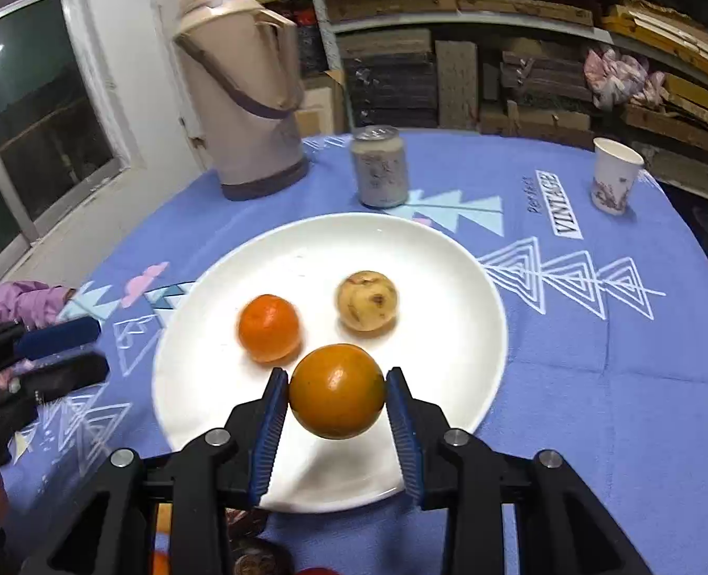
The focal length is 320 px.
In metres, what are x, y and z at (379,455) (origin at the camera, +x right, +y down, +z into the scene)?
(0.016, 0.095, 0.166)

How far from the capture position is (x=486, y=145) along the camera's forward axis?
19.44 inches

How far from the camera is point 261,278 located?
0.973ft

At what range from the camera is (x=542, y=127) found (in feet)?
3.234

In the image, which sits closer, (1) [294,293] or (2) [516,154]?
(1) [294,293]

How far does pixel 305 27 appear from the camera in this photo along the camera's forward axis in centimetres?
109.8

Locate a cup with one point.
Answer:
[614, 175]

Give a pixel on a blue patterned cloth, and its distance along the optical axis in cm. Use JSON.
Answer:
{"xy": [603, 398], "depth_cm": 16.5}

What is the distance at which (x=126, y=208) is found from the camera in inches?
43.81

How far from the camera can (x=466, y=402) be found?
167 mm

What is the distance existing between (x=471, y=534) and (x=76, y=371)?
155 mm

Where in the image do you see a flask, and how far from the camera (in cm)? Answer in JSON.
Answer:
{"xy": [246, 84], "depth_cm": 36.2}

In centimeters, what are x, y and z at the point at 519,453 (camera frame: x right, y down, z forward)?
(10.2, 9.9, 15.7)

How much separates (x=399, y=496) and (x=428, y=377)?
79 millimetres

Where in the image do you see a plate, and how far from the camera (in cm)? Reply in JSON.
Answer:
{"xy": [446, 267], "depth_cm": 25.1}

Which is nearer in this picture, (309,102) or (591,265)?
(591,265)

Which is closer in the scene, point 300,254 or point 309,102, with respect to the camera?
point 300,254

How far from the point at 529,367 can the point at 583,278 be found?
0.401 ft

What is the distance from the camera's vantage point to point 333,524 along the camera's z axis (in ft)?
0.478

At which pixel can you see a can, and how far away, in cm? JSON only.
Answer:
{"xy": [378, 166], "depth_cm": 34.3}

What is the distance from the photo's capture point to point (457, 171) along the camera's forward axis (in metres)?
0.431

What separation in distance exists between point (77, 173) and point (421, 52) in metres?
1.523
